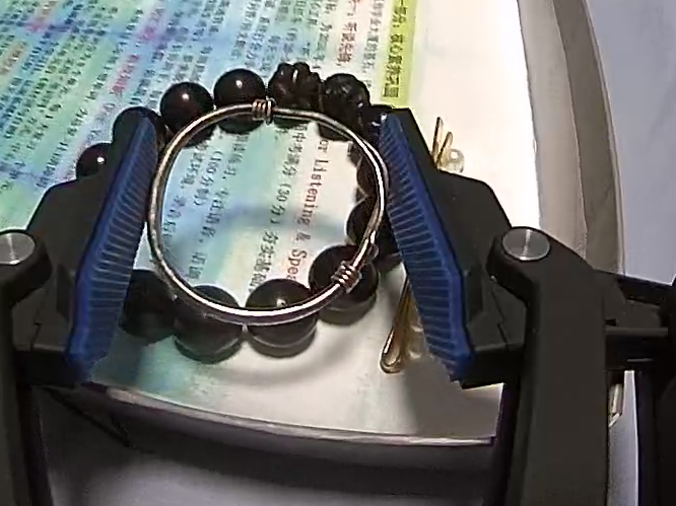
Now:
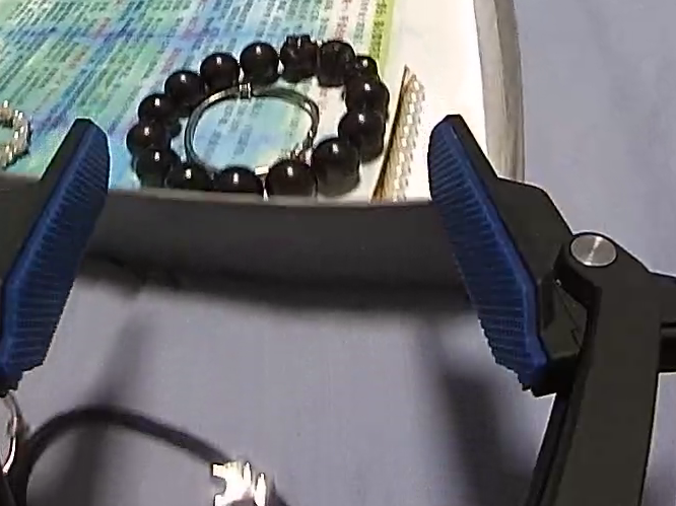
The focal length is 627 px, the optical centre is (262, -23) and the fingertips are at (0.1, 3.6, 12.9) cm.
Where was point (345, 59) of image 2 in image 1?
[357, 107]
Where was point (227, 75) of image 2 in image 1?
[196, 113]
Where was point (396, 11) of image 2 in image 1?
[418, 20]
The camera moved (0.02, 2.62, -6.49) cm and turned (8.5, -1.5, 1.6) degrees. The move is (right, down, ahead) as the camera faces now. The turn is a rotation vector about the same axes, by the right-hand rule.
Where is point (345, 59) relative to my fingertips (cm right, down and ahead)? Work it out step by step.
Match in image 1: (357, 107)
Lens distortion: small
Without the rotation = (357, 107) rotated by (-8.5, 1.5, -1.6) degrees = (383, 206)
Shift in y = 206 - 59 = 147 px
Pixels from centre = 206 - (-23) = 229 px
Depth = (focal length * move down - pixels from centre * move ahead) / shift = (627 * 2.62 - 229 * (-6.49)) / 147 = (1642.74 - (-1486.21)) / 147 = 3128.95 / 147 = 21.3 cm
Right of the camera = (x - centre x) * depth / focal length = (345 - 262) * 21.3 / 627 = 2.8 cm
Down from the camera = (y - centre y) * depth / focal length = (59 - (-23)) * 21.3 / 627 = 2.8 cm
From the fingertips = (right, down, depth) - fingertips = (2.8, 2.8, 21.3) - (0.1, 3.6, 12.9) = (2.7, -0.8, 8.4) cm
If I closed now, would that point be between the fingertips? no
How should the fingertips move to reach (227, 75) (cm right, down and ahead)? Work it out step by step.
Match in image 1: (196, 113)
Lens distortion: small
Without the rotation = (196, 113) rotated by (-8.5, 1.5, -1.6) degrees = (215, 216)
Shift in y = 216 - 75 = 141 px
Pixels from centre = 216 - (-23) = 239 px
Depth = (focal length * move down - pixels from centre * move ahead) / shift = (627 * 2.62 - 239 * (-6.49)) / 141 = (1642.74 - (-1551.11)) / 141 = 3193.85 / 141 = 22.7 cm
Right of the camera = (x - centre x) * depth / focal length = (227 - 262) * 22.7 / 627 = -1.3 cm
Down from the camera = (y - centre y) * depth / focal length = (75 - (-23)) * 22.7 / 627 = 3.5 cm
From the fingertips = (right, down, depth) - fingertips = (-1.3, 3.5, 22.7) - (0.1, 3.6, 12.9) = (-1.4, -0.1, 9.8) cm
If I closed now, would that point be between the fingertips? no
